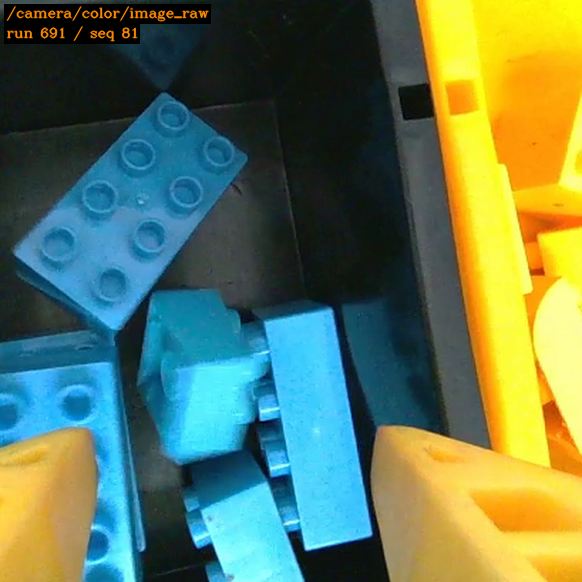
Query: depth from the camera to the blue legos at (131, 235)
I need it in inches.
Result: 5.6 inches
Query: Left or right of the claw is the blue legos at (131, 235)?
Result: Left
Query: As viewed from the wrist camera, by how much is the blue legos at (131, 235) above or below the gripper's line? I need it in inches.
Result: 0.5 inches up
